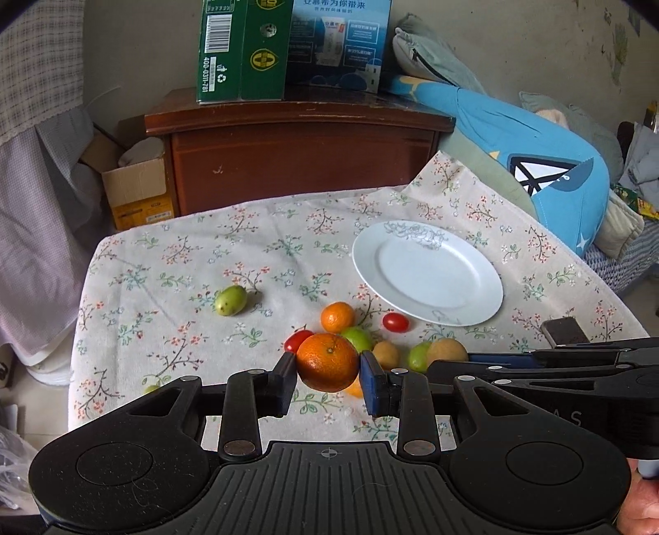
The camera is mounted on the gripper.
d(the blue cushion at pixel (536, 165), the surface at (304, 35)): 51 cm
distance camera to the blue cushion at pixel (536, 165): 34 cm
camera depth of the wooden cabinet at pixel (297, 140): 41 cm
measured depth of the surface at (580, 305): 32 cm
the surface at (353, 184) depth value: 50 cm
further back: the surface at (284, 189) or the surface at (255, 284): the surface at (284, 189)
